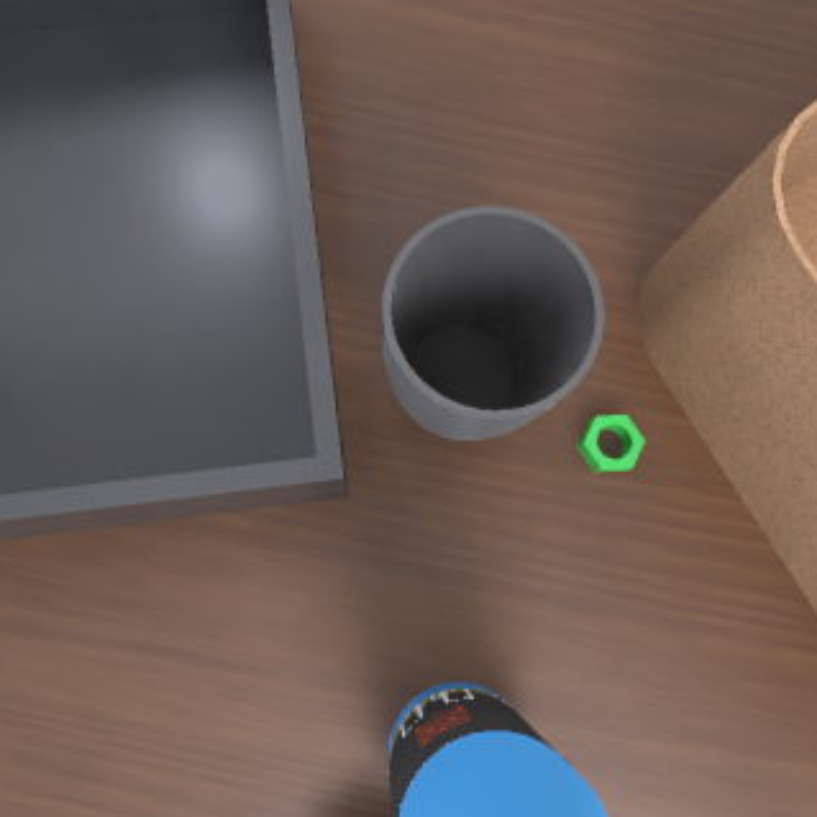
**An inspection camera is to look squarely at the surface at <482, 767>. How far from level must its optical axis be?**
~22°.

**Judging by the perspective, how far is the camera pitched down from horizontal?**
~79°.

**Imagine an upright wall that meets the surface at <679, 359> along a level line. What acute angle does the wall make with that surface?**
~0°.

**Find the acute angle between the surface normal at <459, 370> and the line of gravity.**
~0°.

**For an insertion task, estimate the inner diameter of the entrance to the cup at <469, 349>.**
~5.5 centimetres.

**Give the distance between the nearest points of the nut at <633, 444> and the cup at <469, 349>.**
~2.7 centimetres.

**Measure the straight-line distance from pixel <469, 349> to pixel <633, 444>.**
~6.8 centimetres.

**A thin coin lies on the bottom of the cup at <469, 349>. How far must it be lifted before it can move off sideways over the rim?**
~8.5 centimetres.

